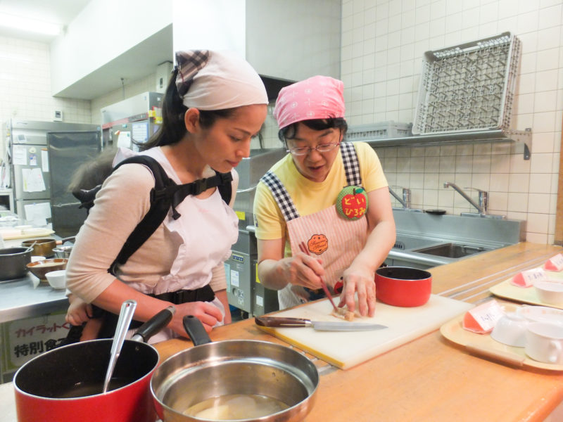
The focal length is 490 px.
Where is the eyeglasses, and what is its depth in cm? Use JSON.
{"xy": [310, 149], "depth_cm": 135.3}
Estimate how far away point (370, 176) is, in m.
1.478
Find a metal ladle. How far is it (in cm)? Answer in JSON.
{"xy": [119, 337], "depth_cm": 74.1}
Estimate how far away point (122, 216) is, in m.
1.001
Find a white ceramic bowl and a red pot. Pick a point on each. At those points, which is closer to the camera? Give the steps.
White ceramic bowl: pixel (510, 330), depth ≈ 97.0 cm
Red pot: pixel (402, 286), depth ≈ 115.2 cm
Compare the depths: 97.0 < 115.2
Closer to the camera: white ceramic bowl
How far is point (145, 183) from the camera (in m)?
1.019
